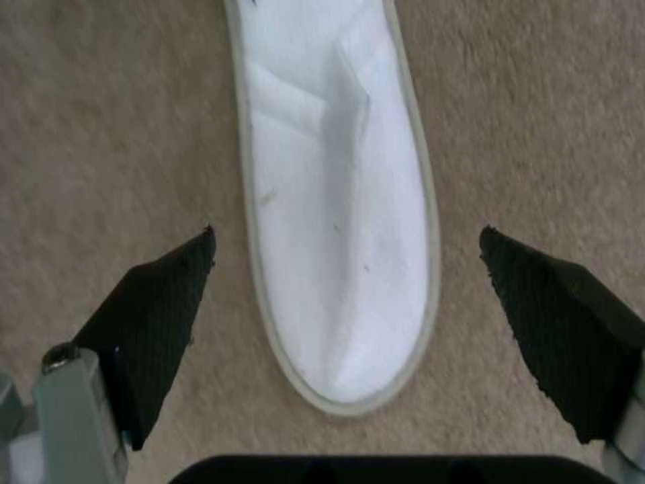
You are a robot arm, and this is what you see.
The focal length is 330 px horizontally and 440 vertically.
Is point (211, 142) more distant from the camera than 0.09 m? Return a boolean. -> true
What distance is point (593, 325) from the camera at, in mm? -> Point (593, 325) sits about 75 mm away.
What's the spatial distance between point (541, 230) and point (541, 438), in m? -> Roughly 0.105 m.
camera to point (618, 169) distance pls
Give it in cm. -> I'd estimate 19.5 cm.
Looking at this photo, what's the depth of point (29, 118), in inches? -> Maybe 7.8 in.
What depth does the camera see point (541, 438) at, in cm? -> The camera is 21.4 cm from point (541, 438).
